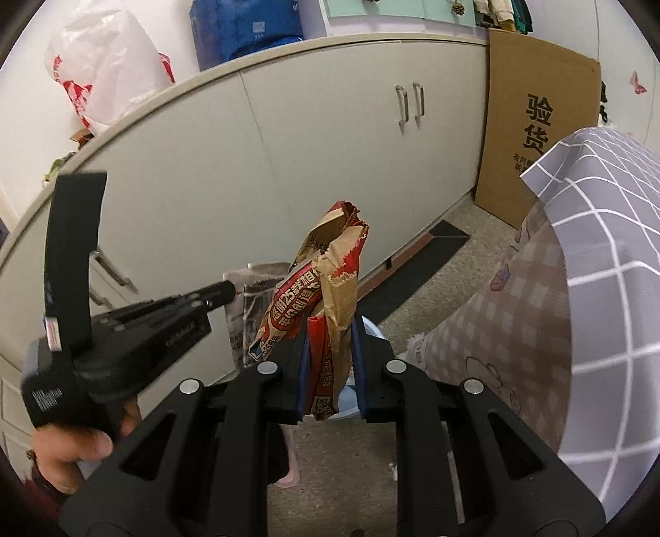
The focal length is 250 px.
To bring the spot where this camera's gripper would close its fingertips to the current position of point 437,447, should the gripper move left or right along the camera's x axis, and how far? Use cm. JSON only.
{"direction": "right", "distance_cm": 2.4}

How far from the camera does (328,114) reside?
43.4cm

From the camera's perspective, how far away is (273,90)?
1.135 ft

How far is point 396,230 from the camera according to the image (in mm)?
812

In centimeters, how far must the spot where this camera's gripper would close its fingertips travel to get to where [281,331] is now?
2.8

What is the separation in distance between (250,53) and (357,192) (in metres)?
0.422

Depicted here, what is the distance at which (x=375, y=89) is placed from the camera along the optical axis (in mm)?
457

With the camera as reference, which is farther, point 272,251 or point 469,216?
point 469,216

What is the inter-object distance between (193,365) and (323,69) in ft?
2.522

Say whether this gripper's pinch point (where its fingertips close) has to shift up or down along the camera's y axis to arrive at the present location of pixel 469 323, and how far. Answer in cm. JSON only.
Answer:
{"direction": "down", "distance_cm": 2.1}

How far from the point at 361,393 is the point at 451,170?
3.117 ft

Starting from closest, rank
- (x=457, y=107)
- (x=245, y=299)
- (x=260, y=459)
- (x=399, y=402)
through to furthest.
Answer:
(x=260, y=459) → (x=399, y=402) → (x=245, y=299) → (x=457, y=107)

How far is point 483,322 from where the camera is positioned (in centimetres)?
16.6

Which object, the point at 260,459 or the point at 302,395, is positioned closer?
the point at 260,459

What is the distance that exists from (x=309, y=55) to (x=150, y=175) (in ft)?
1.079

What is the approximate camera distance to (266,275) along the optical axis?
223 millimetres

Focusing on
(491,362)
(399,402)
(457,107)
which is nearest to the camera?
(399,402)

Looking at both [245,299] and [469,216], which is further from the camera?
[469,216]

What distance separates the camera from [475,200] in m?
1.053

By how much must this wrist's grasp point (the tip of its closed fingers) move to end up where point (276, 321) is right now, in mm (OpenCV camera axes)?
(-31, -1, 1)

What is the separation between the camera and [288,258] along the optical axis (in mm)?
586

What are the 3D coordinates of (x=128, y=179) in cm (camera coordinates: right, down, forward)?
(-30.6, -11.5, 27.8)

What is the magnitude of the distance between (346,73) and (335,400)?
51.2 centimetres

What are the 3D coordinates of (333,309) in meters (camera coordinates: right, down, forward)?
(0.001, 0.022, 0.102)

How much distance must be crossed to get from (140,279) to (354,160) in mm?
509

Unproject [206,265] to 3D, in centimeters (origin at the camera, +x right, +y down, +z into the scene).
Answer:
(-24.7, 1.9, 45.7)

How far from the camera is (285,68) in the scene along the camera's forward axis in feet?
1.091
